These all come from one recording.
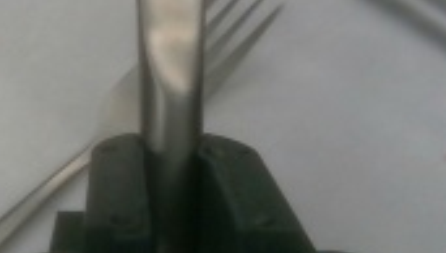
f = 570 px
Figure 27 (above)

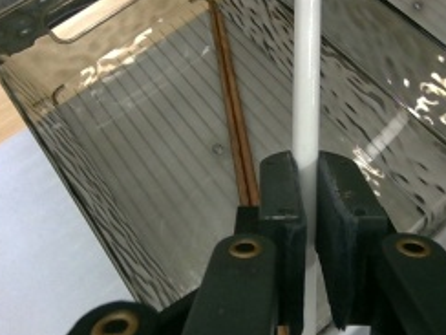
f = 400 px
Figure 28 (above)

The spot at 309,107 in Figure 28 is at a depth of 4 inches.
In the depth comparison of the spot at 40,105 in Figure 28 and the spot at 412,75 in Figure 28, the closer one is the spot at 412,75 in Figure 28.
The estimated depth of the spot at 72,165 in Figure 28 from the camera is 9 inches.
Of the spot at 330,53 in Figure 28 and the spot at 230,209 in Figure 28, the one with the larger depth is the spot at 230,209 in Figure 28.
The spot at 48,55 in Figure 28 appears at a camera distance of 12 inches.
